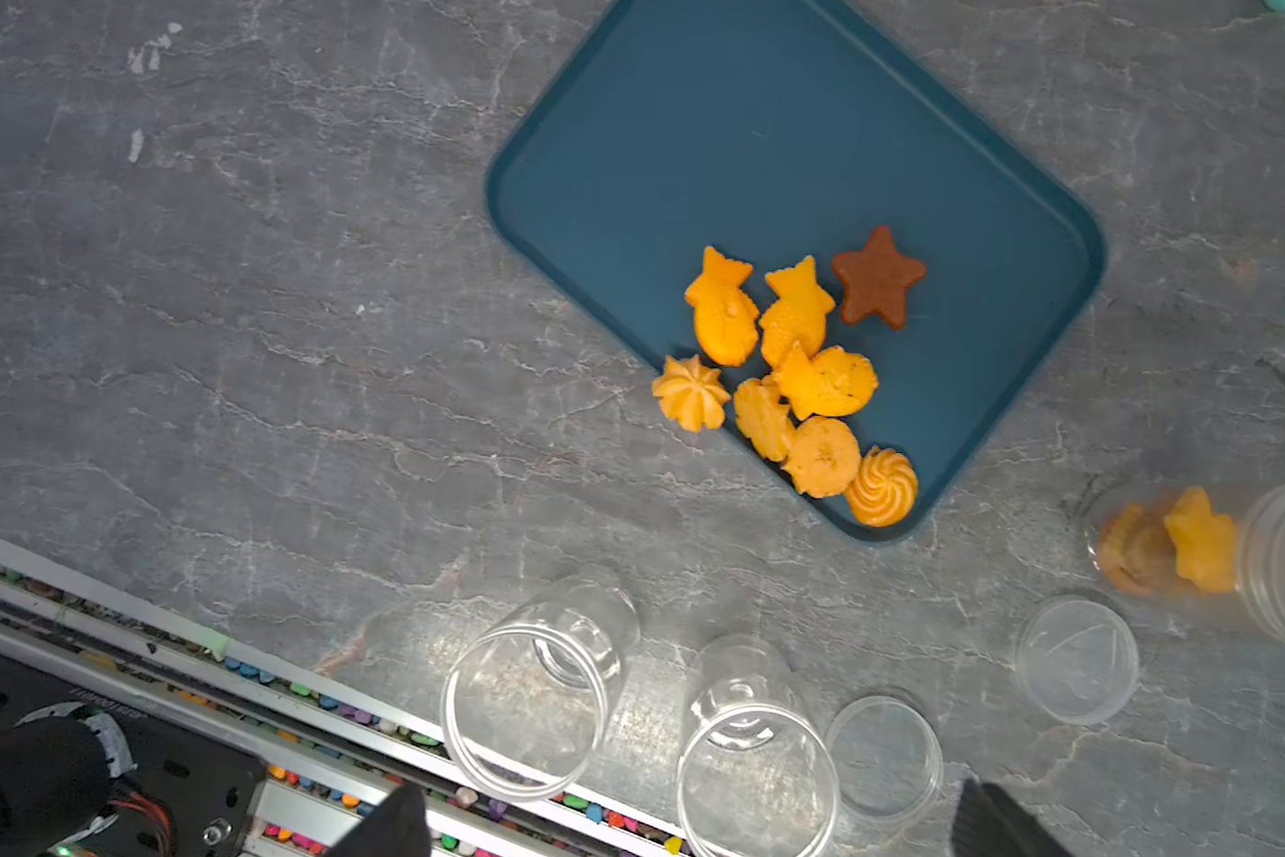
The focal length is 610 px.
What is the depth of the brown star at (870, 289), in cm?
31.5
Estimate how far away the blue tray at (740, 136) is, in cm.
34.3
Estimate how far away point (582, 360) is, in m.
0.35
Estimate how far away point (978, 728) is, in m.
0.35
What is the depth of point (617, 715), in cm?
35.1
